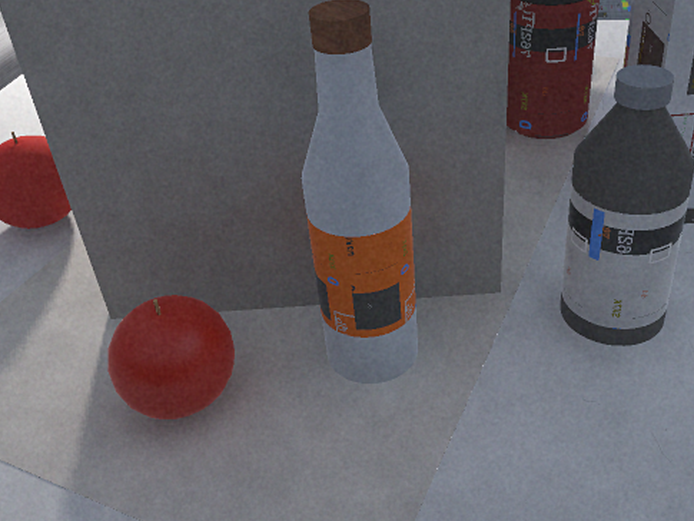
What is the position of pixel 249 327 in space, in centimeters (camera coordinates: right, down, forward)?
(-6.8, 4.6, 53.4)

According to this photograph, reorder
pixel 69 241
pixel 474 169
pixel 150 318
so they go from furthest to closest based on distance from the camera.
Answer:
pixel 69 241
pixel 474 169
pixel 150 318

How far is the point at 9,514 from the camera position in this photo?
1.419 ft

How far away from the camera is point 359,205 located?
399 millimetres

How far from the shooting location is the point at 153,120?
0.455 m

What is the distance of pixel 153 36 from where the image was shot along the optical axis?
42.2cm

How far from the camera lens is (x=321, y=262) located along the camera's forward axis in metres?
0.437

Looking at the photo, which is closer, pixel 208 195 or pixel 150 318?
pixel 150 318

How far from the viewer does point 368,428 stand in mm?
455

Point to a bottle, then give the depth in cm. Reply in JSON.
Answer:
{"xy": [627, 213], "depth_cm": 42.7}

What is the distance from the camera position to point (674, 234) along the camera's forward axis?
0.441 meters

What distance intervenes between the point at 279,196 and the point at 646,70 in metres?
0.231

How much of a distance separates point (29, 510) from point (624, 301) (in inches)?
14.40

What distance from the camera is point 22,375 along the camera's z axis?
51.7 cm

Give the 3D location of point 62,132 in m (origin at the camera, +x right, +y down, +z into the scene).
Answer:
(-0.173, -0.078, 0.460)

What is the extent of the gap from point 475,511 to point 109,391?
0.244 metres

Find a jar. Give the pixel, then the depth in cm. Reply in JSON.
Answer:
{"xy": [551, 47], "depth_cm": 63.7}

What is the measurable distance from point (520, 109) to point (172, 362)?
41.1cm
